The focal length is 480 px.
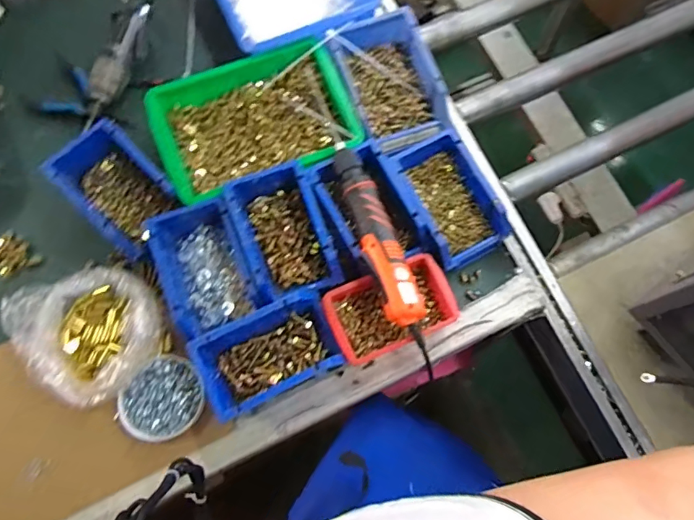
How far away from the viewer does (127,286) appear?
2.094 ft

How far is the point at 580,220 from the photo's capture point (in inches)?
37.34

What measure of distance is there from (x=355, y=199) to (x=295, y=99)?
0.712ft

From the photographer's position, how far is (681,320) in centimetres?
55.7

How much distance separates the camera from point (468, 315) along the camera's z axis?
0.624 metres

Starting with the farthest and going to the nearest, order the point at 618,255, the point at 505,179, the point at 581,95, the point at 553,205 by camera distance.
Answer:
the point at 581,95
the point at 553,205
the point at 505,179
the point at 618,255

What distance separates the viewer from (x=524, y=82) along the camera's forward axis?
0.767m

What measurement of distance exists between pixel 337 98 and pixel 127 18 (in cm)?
33.6

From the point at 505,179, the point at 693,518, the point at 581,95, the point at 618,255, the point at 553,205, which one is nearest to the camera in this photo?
the point at 693,518

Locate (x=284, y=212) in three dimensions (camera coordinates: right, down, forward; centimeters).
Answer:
(-8.0, -6.2, 65.6)

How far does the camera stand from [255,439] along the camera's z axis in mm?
586

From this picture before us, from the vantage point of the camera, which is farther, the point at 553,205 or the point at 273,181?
the point at 553,205

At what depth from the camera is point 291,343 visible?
616 mm

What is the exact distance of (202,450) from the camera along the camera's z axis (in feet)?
1.946

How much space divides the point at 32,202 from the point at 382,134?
1.623 feet

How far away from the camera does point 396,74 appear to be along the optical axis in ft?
2.316

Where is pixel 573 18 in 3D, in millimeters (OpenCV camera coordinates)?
(604, -641, 1264)

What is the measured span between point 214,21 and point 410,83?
1.152ft

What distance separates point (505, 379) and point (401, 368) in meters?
0.826

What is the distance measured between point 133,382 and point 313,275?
0.827 ft

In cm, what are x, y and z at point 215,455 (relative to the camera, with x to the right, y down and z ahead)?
(-15.6, 23.7, 58.7)

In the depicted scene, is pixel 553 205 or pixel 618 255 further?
pixel 553 205

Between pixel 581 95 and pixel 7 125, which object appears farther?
pixel 581 95
